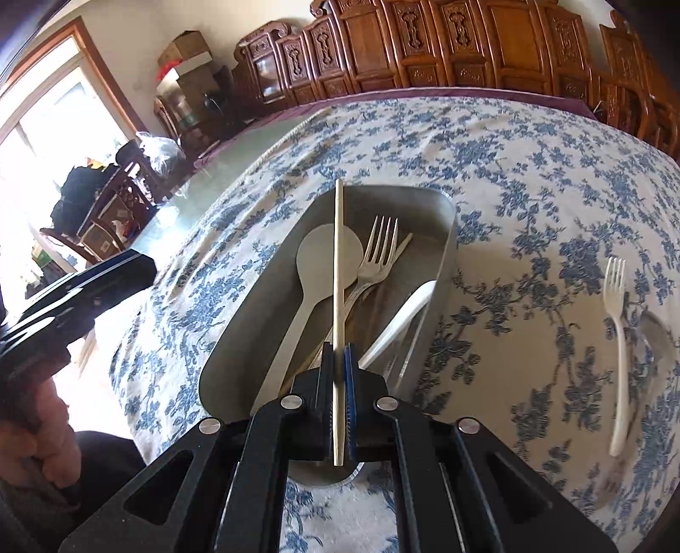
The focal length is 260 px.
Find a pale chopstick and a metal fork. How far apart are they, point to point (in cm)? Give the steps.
Pale chopstick: at (338, 292), depth ≈ 14.7 cm
Metal fork: at (374, 269), depth ≈ 20.6 cm
Offset in the image plane ≈ 3.3 cm
Depth offset = 20.6 − 14.7 = 5.9 cm
Distance = √(offset in the image plane² + depth offset²) = √(3.3² + 5.9²) = 6.8 cm
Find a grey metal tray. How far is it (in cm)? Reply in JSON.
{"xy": [237, 365], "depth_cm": 17.8}
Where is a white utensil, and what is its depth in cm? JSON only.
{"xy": [315, 252], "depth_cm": 21.9}
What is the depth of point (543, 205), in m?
0.199
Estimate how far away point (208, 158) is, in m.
1.207
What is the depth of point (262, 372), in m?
0.199
